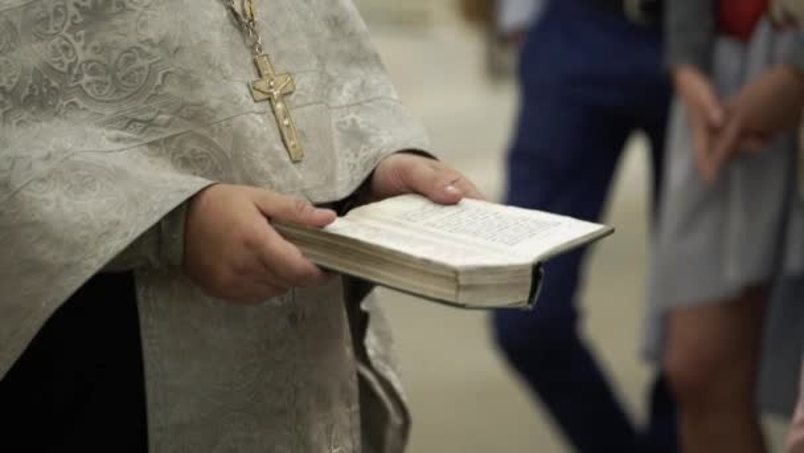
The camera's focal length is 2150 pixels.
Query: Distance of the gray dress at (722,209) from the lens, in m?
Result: The depth is 2.94 m.
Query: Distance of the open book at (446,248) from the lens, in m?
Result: The depth is 1.64 m.
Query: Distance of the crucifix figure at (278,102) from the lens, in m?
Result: The depth is 1.81 m.
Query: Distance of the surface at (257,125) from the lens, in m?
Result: The depth is 1.79 m.
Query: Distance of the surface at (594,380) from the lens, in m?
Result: The depth is 3.17 m.
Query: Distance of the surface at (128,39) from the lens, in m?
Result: The depth is 1.77 m.
